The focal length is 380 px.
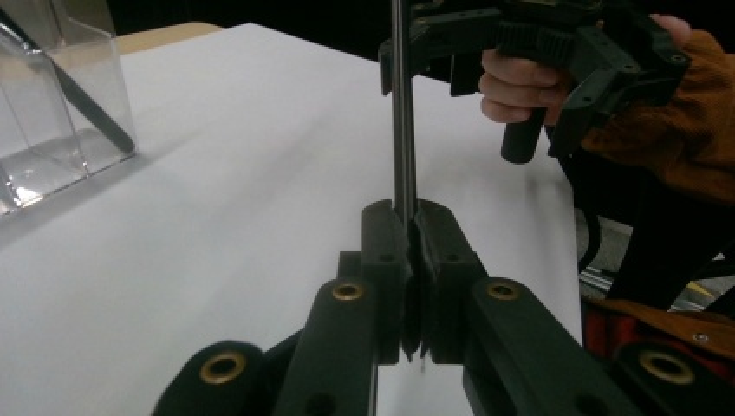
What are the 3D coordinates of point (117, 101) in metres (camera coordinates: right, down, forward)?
(-0.169, -0.072, 0.251)

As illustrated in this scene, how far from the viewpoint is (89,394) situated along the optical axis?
15.5cm

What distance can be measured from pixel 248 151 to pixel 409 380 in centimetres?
22.2

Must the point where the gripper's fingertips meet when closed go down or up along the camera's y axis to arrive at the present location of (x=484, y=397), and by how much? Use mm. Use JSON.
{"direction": "down", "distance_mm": 27}

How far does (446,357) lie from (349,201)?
214 millimetres

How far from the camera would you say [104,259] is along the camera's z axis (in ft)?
0.682

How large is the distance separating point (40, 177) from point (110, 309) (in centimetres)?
10.6

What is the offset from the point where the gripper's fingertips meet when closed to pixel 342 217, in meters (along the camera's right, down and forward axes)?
(-0.028, -0.001, 0.160)

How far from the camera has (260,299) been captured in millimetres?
207

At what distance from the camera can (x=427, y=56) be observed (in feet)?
0.698

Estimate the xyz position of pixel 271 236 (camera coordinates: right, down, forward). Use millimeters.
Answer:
(-63, 18, 245)

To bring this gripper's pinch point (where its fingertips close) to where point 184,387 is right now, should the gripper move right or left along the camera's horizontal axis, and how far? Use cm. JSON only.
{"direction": "left", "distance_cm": 3.6}

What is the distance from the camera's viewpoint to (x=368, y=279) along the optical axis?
76mm

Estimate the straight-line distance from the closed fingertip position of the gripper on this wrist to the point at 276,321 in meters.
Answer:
0.115

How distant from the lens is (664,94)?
17.4cm

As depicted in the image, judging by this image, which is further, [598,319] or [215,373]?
[598,319]

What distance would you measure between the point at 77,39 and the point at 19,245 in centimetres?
13.6

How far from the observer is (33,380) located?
0.156 metres

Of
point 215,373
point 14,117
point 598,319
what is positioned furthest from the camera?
point 598,319

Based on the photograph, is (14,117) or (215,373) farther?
(14,117)

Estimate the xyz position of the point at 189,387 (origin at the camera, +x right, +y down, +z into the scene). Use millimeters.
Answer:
(-25, 25, 53)

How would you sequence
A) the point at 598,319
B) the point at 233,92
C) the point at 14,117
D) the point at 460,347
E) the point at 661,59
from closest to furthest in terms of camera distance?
the point at 460,347 → the point at 661,59 → the point at 14,117 → the point at 598,319 → the point at 233,92

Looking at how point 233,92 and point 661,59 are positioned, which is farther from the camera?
point 233,92

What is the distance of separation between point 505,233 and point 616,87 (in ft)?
0.490

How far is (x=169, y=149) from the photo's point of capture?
11.70 inches

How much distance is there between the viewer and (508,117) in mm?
260

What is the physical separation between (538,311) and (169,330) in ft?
0.587
